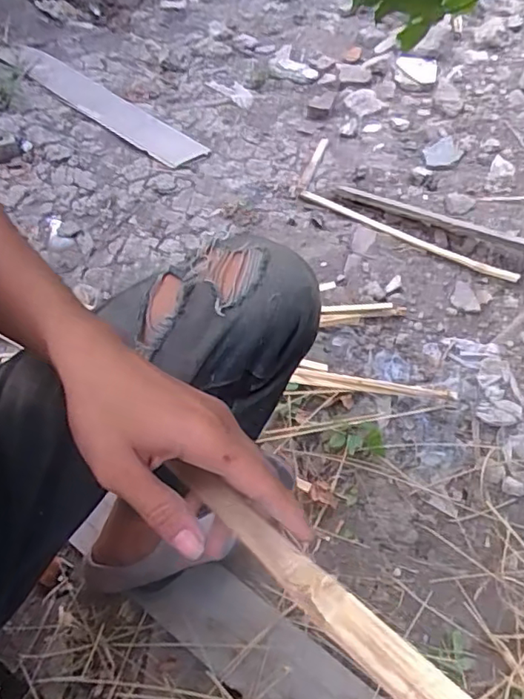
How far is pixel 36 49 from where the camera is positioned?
5.349ft

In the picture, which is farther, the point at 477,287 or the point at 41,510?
the point at 477,287

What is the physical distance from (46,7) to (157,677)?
2.072 meters

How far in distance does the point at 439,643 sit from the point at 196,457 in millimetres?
608

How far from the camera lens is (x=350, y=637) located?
280 mm

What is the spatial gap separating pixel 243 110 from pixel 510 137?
2.173ft

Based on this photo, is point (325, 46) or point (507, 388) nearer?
point (507, 388)

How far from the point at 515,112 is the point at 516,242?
478 mm

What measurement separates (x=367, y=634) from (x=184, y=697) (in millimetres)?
512

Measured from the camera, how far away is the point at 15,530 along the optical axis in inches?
19.30

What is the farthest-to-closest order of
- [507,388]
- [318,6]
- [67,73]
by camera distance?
[318,6]
[67,73]
[507,388]

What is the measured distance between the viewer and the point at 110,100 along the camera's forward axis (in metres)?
1.466

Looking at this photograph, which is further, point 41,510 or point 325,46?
point 325,46

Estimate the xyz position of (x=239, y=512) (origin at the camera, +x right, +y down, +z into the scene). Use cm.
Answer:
(-1.4, 9.9, 34.3)

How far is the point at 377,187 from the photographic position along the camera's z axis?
51.18 inches

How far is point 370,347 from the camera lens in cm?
103.5

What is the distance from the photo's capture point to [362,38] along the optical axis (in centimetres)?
161.4

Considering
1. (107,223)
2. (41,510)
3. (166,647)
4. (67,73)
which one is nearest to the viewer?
(41,510)

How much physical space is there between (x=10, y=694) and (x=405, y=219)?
41.17 inches

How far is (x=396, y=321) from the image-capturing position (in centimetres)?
107.9

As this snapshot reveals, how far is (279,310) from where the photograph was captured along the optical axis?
1.540 feet

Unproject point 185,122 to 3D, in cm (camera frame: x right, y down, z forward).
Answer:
(-19.1, -56.8, 141.5)

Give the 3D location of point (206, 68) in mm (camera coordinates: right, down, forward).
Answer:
(-155, -781, 1573)
